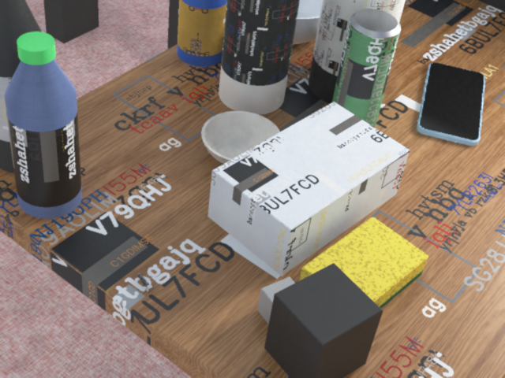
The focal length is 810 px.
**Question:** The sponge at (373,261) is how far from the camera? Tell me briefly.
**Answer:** Roughly 726 millimetres.

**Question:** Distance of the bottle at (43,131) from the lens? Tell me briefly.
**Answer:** Somewhere near 689 millimetres.

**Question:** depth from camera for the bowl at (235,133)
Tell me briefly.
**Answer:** 871 millimetres or so.

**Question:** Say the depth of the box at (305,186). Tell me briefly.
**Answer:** 738 millimetres.

